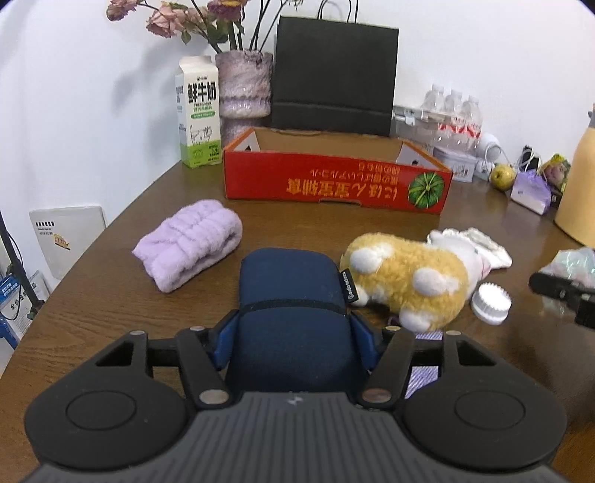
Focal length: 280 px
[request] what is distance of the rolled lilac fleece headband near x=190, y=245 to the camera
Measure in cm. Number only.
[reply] 21.0
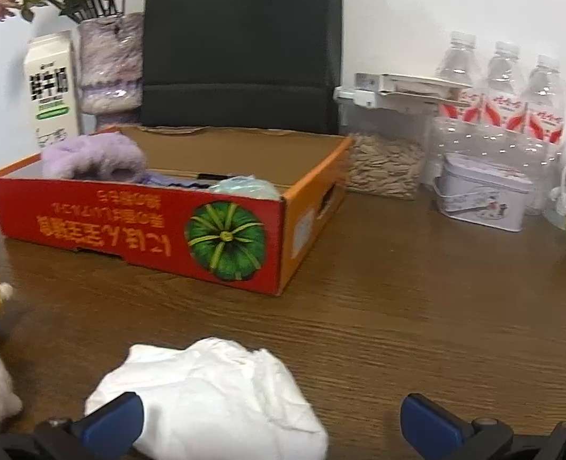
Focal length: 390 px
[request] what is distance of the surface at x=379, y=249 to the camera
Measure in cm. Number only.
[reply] 33.7
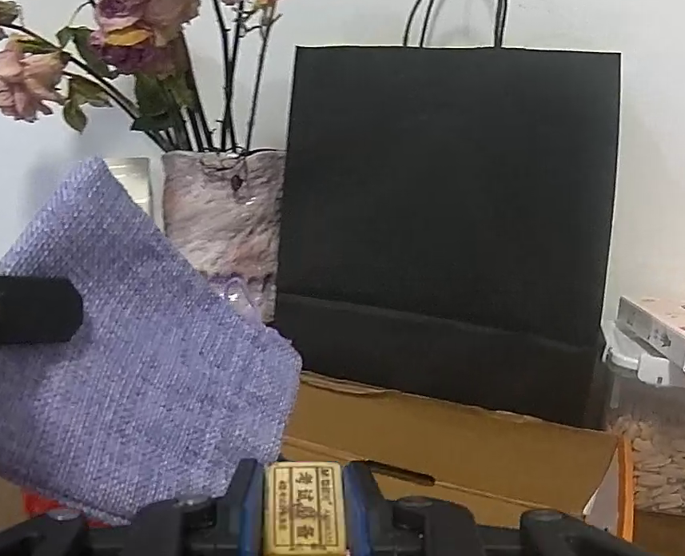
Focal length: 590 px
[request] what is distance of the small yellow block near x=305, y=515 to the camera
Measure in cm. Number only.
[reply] 10.1
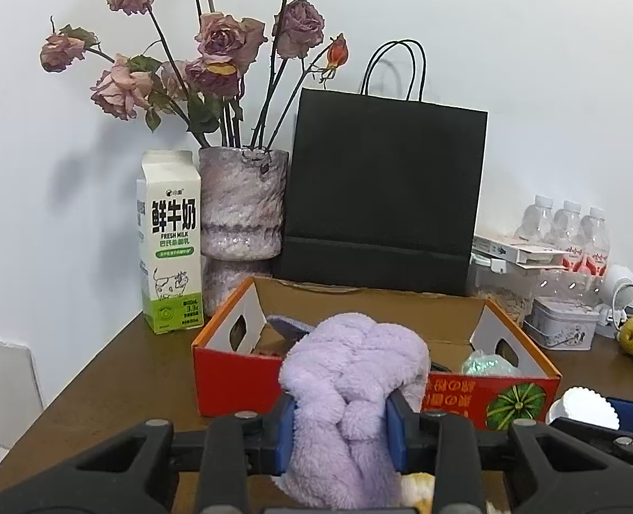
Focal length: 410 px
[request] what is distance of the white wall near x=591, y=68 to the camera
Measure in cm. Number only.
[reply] 56.5
